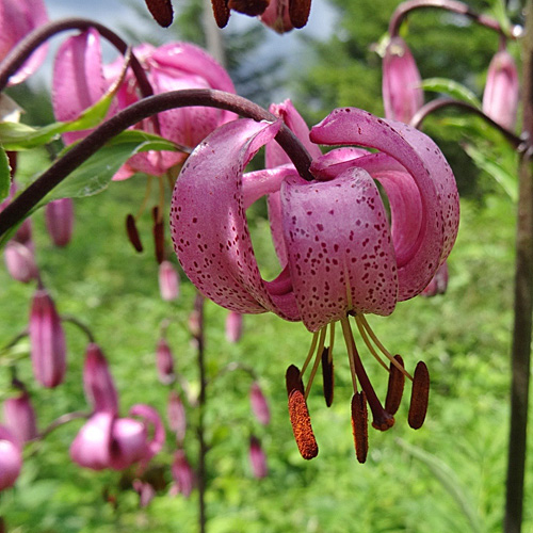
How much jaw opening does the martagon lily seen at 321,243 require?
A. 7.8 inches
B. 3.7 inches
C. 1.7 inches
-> C
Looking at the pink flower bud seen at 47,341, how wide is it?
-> 0.4 inches
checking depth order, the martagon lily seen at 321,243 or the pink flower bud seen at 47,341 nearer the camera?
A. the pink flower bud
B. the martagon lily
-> B
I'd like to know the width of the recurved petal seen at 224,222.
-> 0.4 inches
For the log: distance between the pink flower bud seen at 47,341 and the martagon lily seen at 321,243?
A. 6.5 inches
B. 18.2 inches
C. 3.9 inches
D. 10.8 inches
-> A
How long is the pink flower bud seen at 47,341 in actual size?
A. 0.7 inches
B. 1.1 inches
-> B
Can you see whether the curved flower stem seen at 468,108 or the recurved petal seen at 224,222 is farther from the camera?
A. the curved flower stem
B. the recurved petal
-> A
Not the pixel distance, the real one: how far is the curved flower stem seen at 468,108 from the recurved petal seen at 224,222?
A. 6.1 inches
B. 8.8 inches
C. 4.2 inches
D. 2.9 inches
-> C
